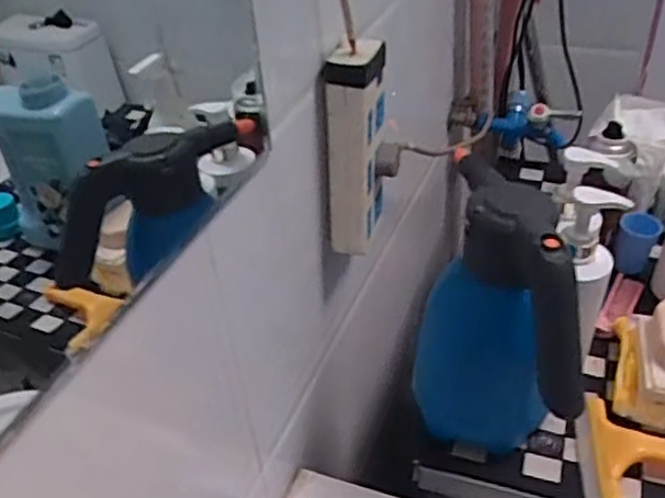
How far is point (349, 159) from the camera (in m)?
0.634
